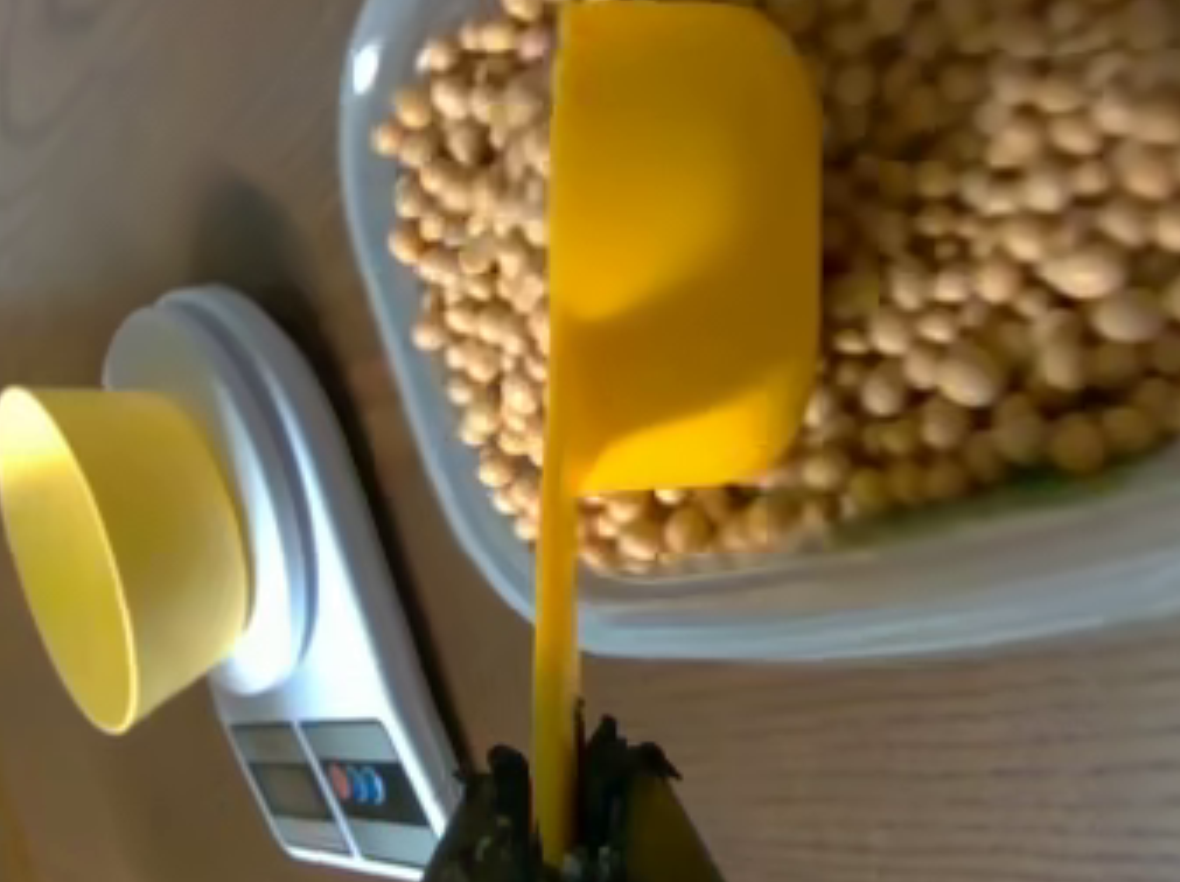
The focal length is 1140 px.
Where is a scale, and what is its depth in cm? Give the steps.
Location: (327, 715)
Edges: (182, 291), (385, 876)
Apparent span = √((385 − 182)² + (876 − 291)²) = 619 px
Real span ≈ 21.6 cm
Distance from the camera = focal length × real span / apparent span = 1140 × 21.6 / 619 = 39.8 cm
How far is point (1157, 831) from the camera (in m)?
0.191
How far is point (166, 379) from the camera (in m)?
0.379
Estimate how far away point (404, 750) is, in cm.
35.5
